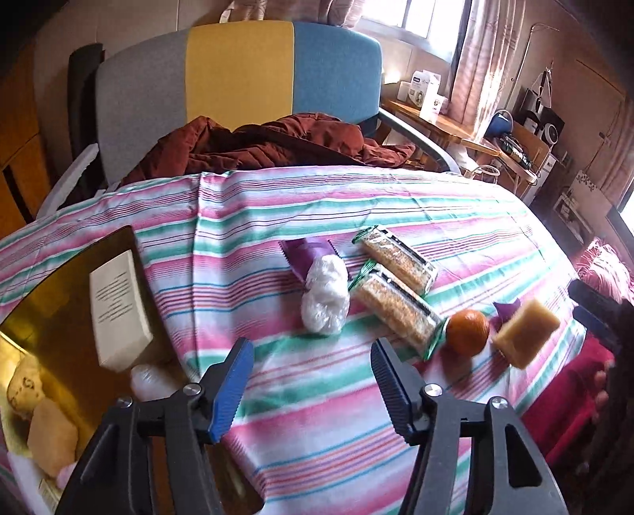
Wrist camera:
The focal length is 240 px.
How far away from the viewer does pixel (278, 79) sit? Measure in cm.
62.2 cm

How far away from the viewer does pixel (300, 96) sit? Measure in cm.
68.7 cm

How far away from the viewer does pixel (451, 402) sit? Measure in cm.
6.4 cm

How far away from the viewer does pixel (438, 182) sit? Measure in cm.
44.6 cm

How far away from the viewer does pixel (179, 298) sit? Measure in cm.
21.2 cm

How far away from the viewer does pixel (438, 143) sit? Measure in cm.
79.1 cm

